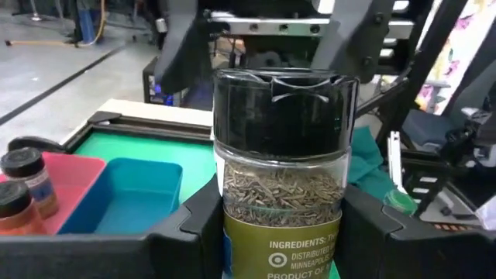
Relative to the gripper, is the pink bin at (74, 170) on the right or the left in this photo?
left

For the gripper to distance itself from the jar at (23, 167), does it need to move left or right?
right

